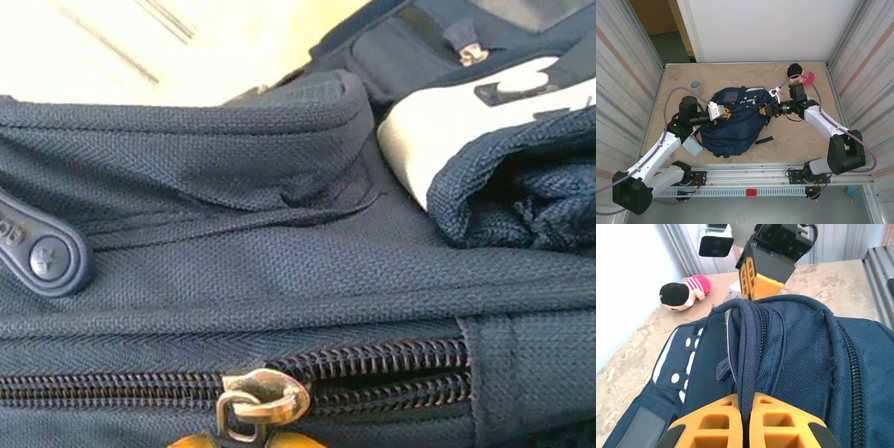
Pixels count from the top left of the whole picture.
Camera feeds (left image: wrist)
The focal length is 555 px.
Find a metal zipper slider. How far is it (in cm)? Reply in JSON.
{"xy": [265, 397], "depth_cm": 9.6}
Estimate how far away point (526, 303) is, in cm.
10.4
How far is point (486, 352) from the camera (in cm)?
10.3
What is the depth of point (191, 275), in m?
0.11
